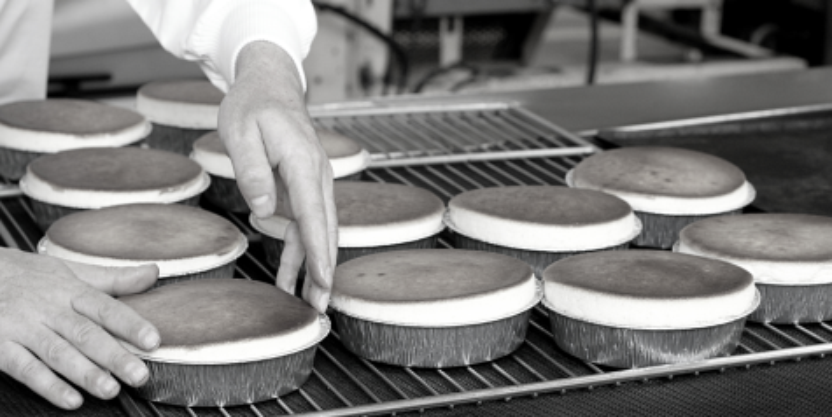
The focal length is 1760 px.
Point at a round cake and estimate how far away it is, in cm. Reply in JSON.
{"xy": [647, 307], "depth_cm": 127.5}
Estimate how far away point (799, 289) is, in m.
1.346
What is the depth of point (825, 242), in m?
1.405
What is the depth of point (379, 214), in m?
1.461
